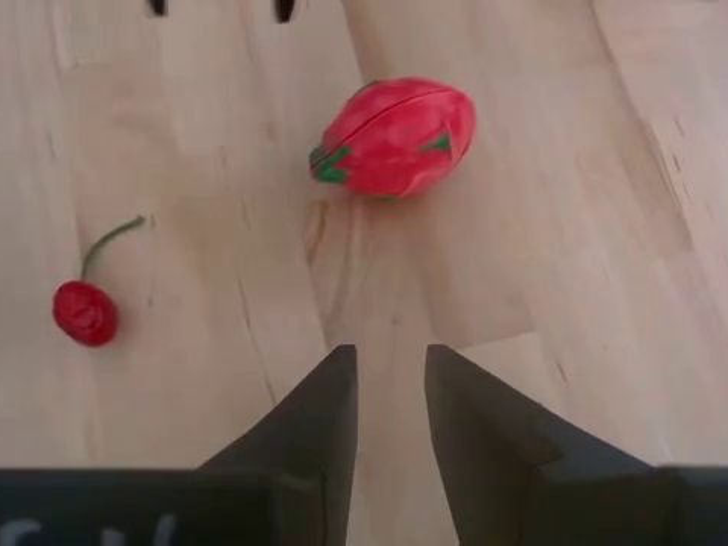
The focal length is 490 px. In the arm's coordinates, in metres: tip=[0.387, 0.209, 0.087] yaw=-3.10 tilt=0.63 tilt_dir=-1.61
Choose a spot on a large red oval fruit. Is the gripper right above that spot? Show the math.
Large red oval fruit: pixel (396, 138)
Spot straight below the gripper: (362, 385)
Offset right in the picture: about 0.010 m
Offset up in the picture: about 0.089 m
Picture right, in the arm's axes = (cos(yaw), sin(yaw)) = (cos(-3.10), sin(-3.10)) = (-0.999, -0.042)
Picture up, in the arm's axes = (-sin(yaw), cos(yaw)) = (0.042, -0.999)
Move = offset right * picture right + offset up * picture up = 0.010 * (-0.999, -0.042) + 0.089 * (0.042, -0.999) = (-0.006, -0.089) m
New position = tip + move = (0.387, 0.209) + (-0.006, -0.089) = (0.381, 0.120) m
Distance to move = sqrt((-0.006)^2 + (-0.089)^2) = 0.089 m
Lined up (within 0.02 m)? 0.089 >= 0.02, so no
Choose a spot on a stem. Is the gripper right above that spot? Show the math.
Stem: pixel (137, 220)
Spot straight below the gripper: (362, 385)
Offset right in the picture: about -0.098 m
Offset up in the picture: about 0.069 m
Picture right, in the arm's axes = (cos(yaw), sin(yaw)) = (cos(-3.10), sin(-3.10)) = (-0.999, -0.042)
Picture up, in the arm's axes = (-sin(yaw), cos(yaw)) = (0.042, -0.999)
Move = offset right * picture right + offset up * picture up = -0.098 * (-0.999, -0.042) + 0.069 * (0.042, -0.999) = (0.101, -0.065) m
New position = tip + move = (0.387, 0.209) + (0.101, -0.065) = (0.488, 0.144) m
Distance to move = sqrt(0.101^2 + (-0.065)^2) = 0.120 m
Lined up (within 0.02 m)? 0.120 >= 0.02, so no
